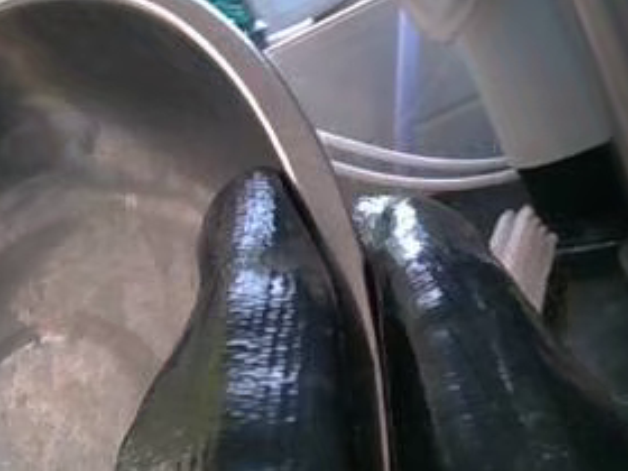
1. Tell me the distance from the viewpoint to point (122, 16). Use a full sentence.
Seen from the camera, point (122, 16) lies at a depth of 5.2 inches.
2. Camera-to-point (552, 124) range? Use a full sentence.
The distance between the camera and point (552, 124) comes out to 15.5 inches.
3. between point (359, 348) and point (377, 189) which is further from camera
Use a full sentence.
Of point (359, 348) and point (377, 189), the one with the larger depth is point (377, 189).
